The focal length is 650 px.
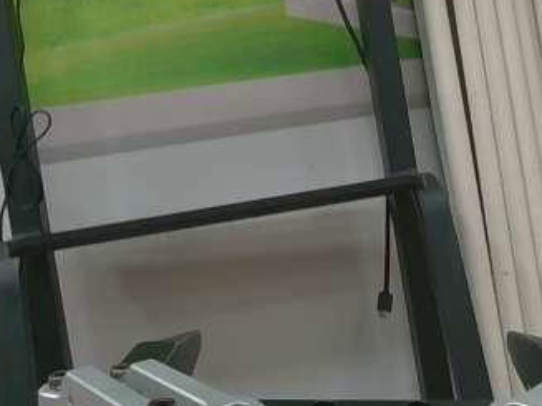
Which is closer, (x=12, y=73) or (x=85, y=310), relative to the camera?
(x=12, y=73)

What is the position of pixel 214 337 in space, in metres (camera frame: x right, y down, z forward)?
(-0.087, 0.211, 1.033)

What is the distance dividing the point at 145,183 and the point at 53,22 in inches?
11.03

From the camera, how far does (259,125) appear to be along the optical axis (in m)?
1.045

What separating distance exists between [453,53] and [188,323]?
58.0 cm

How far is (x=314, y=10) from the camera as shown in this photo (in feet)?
3.460

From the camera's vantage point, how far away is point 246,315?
1.042m

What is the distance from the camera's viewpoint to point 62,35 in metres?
1.012

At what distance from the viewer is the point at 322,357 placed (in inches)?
41.52

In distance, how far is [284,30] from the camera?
3.442 feet

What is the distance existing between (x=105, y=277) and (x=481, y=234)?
57.4 cm

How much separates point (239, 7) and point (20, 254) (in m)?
0.516

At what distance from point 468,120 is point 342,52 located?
241 millimetres

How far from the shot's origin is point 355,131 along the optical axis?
1064 millimetres

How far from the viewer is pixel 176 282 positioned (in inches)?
40.59

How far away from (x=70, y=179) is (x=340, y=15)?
1.649 ft

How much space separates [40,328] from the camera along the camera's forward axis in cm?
88.1

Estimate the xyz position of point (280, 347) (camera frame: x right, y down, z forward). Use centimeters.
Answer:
(1.7, 23.2, 104.8)

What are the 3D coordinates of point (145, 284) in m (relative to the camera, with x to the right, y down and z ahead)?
(-0.194, 0.126, 1.026)

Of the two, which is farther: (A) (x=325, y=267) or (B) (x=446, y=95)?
(A) (x=325, y=267)
